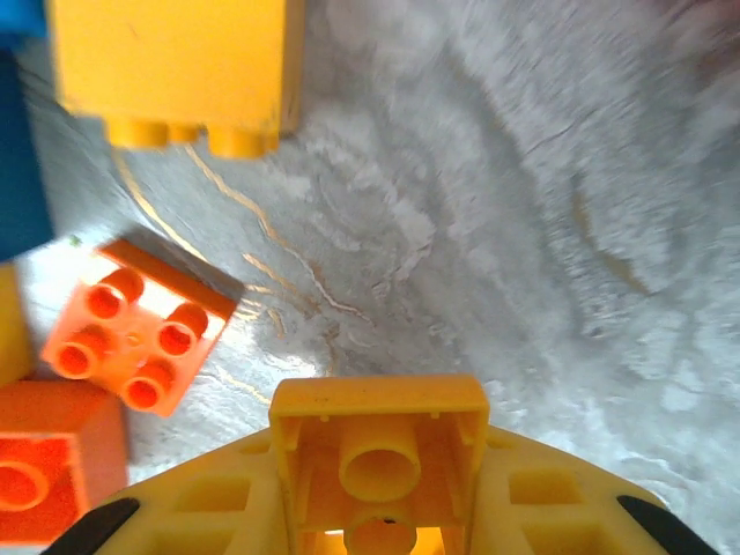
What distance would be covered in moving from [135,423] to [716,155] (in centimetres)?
15.9

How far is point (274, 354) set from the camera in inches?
4.53

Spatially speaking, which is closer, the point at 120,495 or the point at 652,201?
the point at 120,495

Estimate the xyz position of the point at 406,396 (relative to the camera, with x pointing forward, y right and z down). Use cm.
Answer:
(6.6, 0.5, 1.7)

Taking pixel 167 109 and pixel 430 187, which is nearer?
pixel 167 109

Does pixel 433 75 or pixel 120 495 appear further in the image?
pixel 433 75

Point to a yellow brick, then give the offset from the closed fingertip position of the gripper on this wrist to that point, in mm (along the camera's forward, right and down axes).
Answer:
(376,457), offset (-18, 0, -6)

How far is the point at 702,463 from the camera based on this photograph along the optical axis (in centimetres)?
13.6

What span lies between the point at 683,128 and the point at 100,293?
136 mm

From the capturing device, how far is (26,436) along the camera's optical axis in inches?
3.64

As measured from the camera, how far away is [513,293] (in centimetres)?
11.3

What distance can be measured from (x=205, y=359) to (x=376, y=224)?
0.165 ft

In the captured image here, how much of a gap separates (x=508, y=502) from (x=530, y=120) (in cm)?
7.8

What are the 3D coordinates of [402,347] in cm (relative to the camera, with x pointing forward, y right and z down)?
(11.7, 0.8, 1.8)

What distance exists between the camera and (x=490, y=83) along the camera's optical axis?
0.317ft

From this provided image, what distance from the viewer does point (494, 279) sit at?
0.367ft

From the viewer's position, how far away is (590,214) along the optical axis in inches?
4.25

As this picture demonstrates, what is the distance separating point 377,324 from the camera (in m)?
0.114
